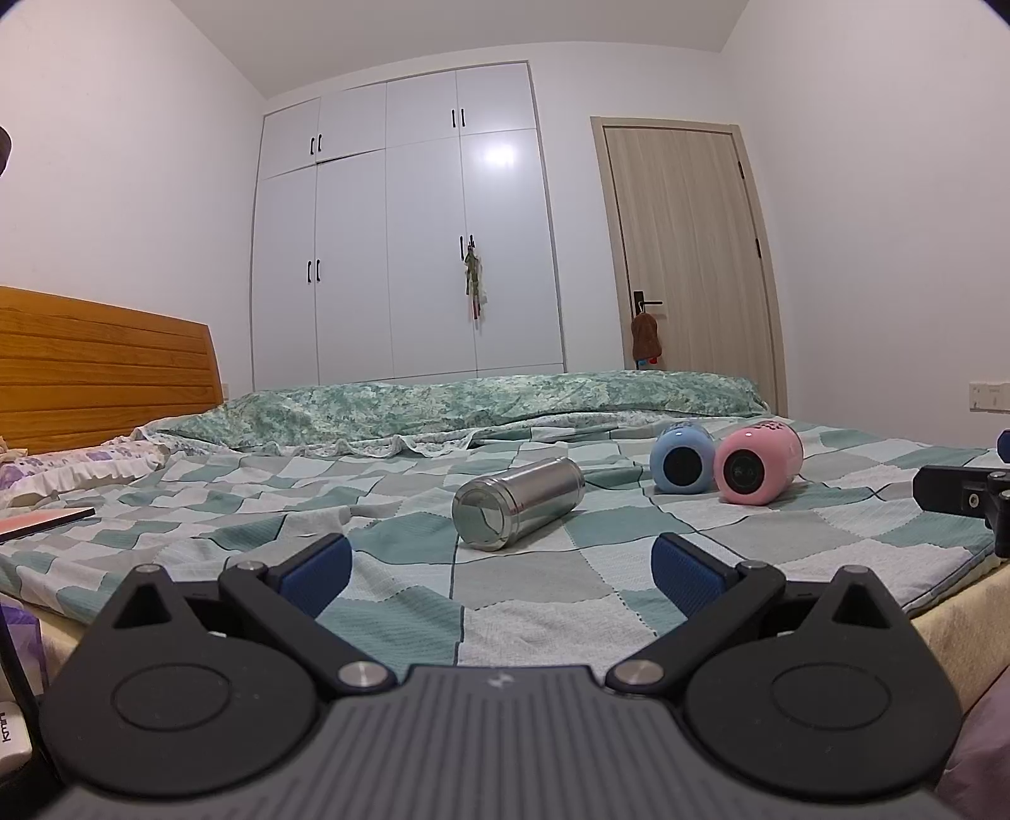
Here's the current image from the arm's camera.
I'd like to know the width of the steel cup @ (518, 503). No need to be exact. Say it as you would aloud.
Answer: Sixty-three millimetres
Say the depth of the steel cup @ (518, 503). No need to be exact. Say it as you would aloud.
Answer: Four hundred seven millimetres
